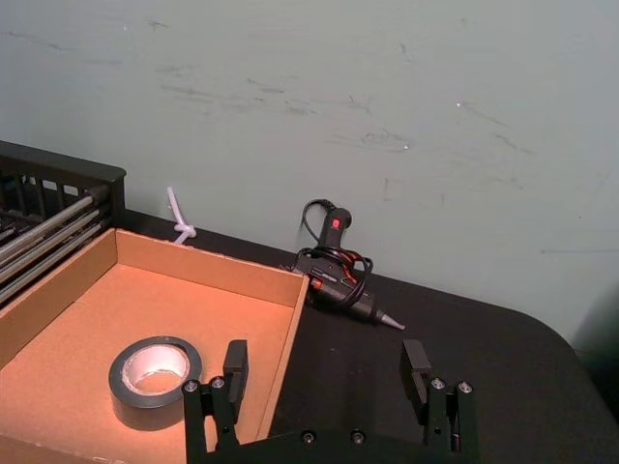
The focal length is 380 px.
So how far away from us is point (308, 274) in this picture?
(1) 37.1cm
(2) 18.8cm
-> 1
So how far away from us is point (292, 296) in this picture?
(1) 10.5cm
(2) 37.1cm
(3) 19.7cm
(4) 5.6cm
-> 2
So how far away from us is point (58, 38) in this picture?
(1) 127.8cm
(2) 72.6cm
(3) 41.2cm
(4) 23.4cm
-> 3
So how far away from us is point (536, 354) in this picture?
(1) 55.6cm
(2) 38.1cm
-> 2
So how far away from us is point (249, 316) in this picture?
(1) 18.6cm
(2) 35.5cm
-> 2
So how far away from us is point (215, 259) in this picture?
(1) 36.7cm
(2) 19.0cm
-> 1
